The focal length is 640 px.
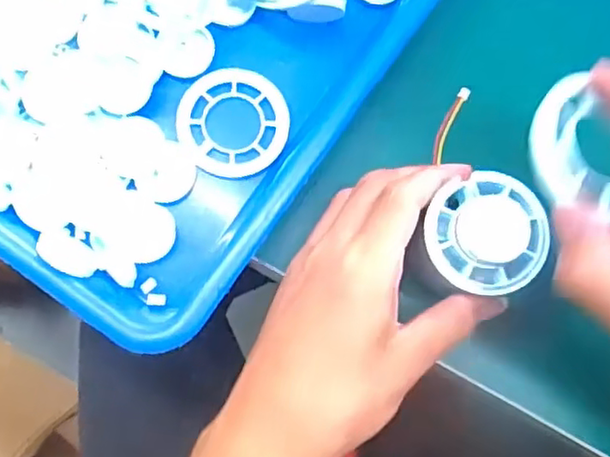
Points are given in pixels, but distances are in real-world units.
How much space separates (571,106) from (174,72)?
0.636ft

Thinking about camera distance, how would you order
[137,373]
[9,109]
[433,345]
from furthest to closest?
[137,373] → [9,109] → [433,345]

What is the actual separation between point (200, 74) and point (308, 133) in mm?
66

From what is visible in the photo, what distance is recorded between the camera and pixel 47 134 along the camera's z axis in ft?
1.044

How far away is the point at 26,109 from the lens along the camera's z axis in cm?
31.5

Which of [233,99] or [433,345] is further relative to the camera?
[233,99]

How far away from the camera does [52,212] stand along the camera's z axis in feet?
1.041

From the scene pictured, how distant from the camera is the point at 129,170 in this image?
1.069ft

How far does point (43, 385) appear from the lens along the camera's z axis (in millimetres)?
674

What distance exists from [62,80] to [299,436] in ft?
0.690

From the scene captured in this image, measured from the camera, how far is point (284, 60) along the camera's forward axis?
348mm

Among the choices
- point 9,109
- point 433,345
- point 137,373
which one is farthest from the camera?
point 137,373

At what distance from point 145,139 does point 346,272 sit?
0.449 ft

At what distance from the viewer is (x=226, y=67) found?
13.48 inches

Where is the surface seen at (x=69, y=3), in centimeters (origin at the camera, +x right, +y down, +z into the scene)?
(-12.2, -11.6, 32.4)

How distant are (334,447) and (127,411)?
0.300 m

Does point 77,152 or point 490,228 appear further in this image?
point 77,152

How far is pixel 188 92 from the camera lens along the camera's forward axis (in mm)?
334

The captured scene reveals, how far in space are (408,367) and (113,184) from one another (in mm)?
172

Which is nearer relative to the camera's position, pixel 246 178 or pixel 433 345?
pixel 433 345

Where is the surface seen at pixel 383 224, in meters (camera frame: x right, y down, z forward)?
(0.033, -0.002, 0.273)

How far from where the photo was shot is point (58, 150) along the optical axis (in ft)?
1.049

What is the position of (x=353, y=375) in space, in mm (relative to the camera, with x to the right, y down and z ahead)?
(19, 59, 258)
